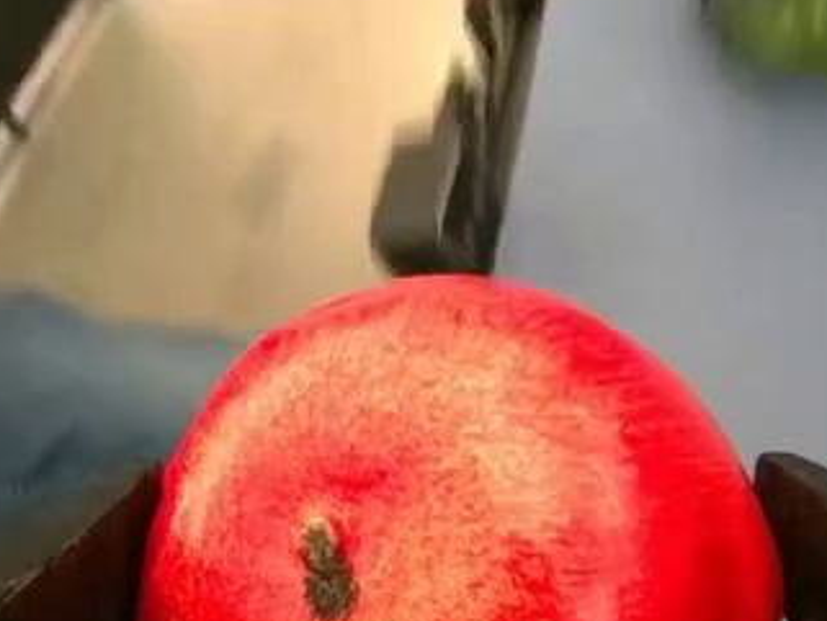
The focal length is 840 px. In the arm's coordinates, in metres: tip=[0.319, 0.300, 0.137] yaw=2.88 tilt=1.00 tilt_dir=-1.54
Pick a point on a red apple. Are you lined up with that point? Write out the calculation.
Red apple: at (465, 550)
Spot straight below the gripper: (455, 485)
Offset right in the image ~ 0.009 m
Offset up in the image ~ -0.018 m
Image right, in the arm's axes = (cos(yaw), sin(yaw)) = (cos(2.88), sin(2.88)) = (-0.966, 0.259)
Image up, in the arm's axes = (-sin(yaw), cos(yaw)) = (-0.259, -0.966)
Move = offset right * image right + offset up * image up = 0.009 * (-0.966, 0.259) + (-0.018) * (-0.259, -0.966) = (-0.004, 0.020) m
Target = tip + move = (0.319, 0.300) + (-0.004, 0.020) = (0.315, 0.320) m
Length of the move = sqrt((-0.004)**2 + 0.020**2) = 0.02040 m
Lined up (within 0.02 m)? 0.02040 >= 0.02, so no
